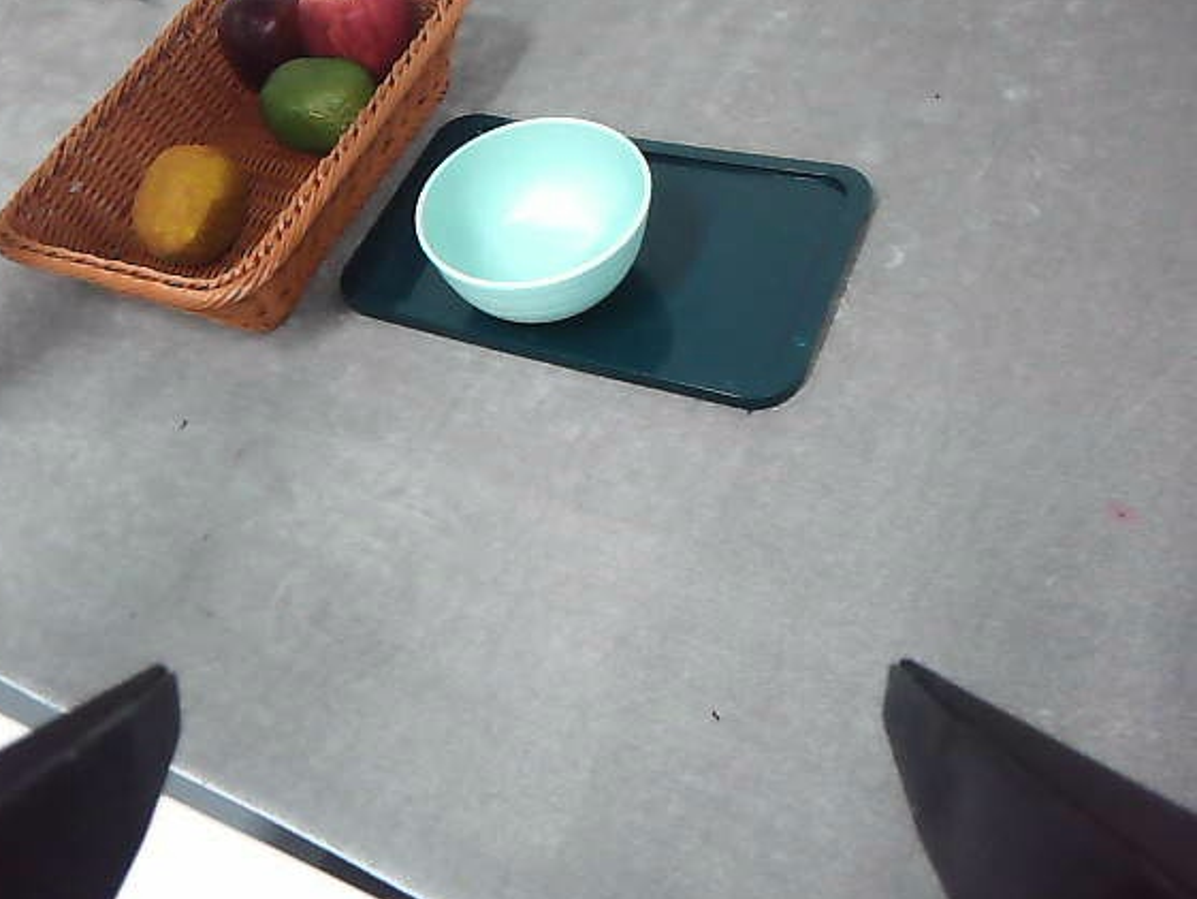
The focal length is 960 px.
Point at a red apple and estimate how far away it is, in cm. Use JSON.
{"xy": [355, 5], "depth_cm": 57.7}
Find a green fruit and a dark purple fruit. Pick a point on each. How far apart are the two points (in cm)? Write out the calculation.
Green fruit: pixel (318, 99), depth ≈ 56.5 cm
Dark purple fruit: pixel (261, 26), depth ≈ 60.2 cm
Gap in the image plane ≈ 7.3 cm
Depth gap = 60.2 − 56.5 = 3.7 cm
Distance = √(gap in the image plane² + depth gap²) = √(7.3² + 3.7²) = 8.2 cm
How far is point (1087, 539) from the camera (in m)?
0.397
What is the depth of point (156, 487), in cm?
50.3
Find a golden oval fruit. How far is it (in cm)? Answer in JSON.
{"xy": [188, 203], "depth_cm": 54.4}
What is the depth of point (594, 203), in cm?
51.8
